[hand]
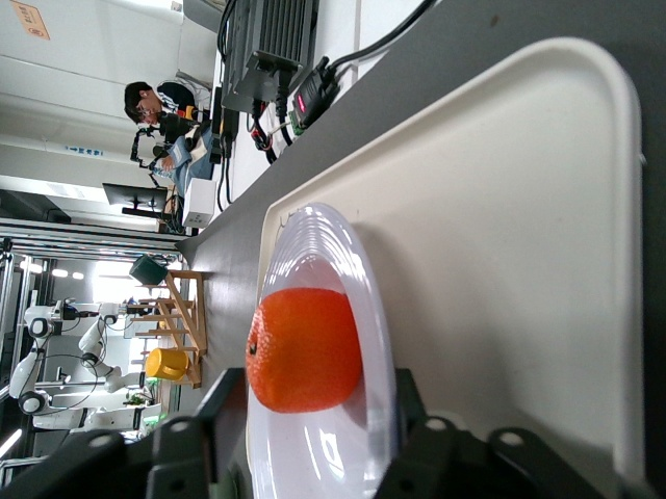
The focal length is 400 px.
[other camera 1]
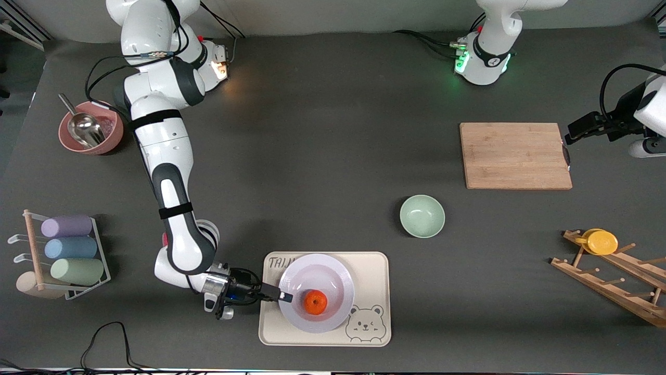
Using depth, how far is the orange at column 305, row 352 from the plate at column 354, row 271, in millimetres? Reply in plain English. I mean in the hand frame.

Straight line: 55 millimeters.

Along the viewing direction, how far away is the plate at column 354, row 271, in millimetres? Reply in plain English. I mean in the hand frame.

Around 172 millimeters.

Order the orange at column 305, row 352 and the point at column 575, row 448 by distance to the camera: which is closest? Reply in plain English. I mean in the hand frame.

Pretty sure it's the point at column 575, row 448.

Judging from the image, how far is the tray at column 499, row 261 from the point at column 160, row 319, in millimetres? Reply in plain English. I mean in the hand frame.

That's roughly 962 millimeters.

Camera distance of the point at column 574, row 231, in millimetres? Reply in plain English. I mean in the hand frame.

124 millimeters or so.

